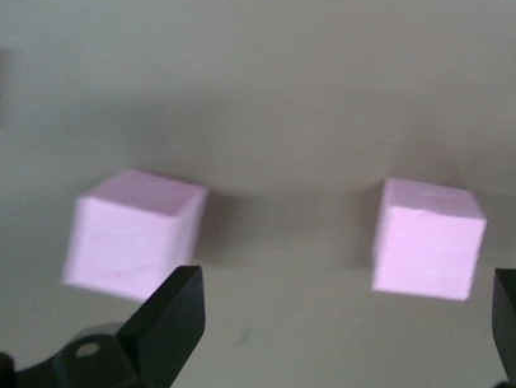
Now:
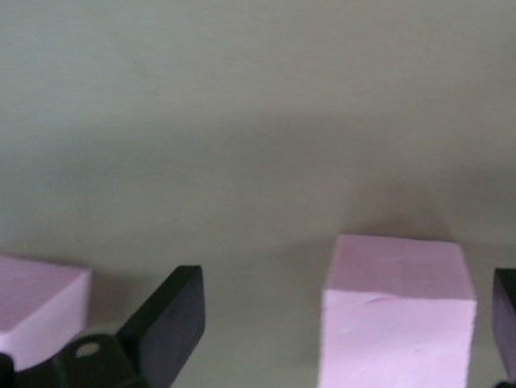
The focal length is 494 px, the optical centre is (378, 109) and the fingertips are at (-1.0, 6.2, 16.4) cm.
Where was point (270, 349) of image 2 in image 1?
[329, 255]
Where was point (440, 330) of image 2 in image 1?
[459, 237]
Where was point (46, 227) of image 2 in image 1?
[178, 154]
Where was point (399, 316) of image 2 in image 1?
[435, 226]
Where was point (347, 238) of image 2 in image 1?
[395, 180]
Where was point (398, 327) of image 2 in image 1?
[434, 233]
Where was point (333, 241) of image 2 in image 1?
[383, 182]
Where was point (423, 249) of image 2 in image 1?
[448, 191]
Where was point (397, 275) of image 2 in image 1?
[433, 203]
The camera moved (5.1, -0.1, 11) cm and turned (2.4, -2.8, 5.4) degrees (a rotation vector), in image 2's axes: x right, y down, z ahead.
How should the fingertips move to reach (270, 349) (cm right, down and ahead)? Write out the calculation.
Match in image 1: (329, 255)
Lens distortion: small
Corrected for the turn = (329, 255) rotated by (-2.4, 2.8, -5.4) degrees = (368, 280)
Disparity in x = 368 − 270 = 98 px
Pixels from centre = 368 − 378 = -10 px
Depth = (focal length × move right − pixels from centre × move ahead) ÷ disparity = (494 × 5.1 − (-10) × 11) ÷ 98 = (2519.4 − (-110)) ÷ 98 = 2629.4 ÷ 98 = 26.8 cm
Right of the camera ≈ -6.0 cm
Down from the camera ≈ 13.1 cm
Offset = (right, down, depth) − fingertips = (-6.0, 13.1, 26.8) − (-1.0, 6.2, 16.4) = (-5.0, 6.9, 10.4) cm
If I closed now, would that point be between the fingertips? no
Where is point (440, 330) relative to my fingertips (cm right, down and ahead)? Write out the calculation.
Match in image 1: (459, 237)
Lens distortion: small
Corrected for the turn = (459, 237) rotated by (-2.4, 2.8, -5.4) degrees = (498, 251)
Disparity in y = 251 − 330 = -79 px
Pixels from centre = 251 − 109 = 142 px
Depth = (focal length × move down − pixels from centre × move ahead) ÷ disparity = (494 × (-0.1) − 142 × 11) ÷ (-79) = (-49.4 − 1562) ÷ (-79) = -1611.4 ÷ (-79) = 20.4 cm
Right of the camera = (x − centre x) × depth ÷ focal length = (440 − 378) × 20.4 ÷ 494 = 2.6 cm
Down from the camera = (y − centre y) × depth ÷ focal length = (330 − 109) × 20.4 ÷ 494 = 9.1 cm
Offset = (right, down, depth) − fingertips = (2.6, 9.1, 20.4) − (-1.0, 6.2, 16.4) = (3.6, 2.9, 4.0) cm
If I closed now, would that point be between the fingertips? no
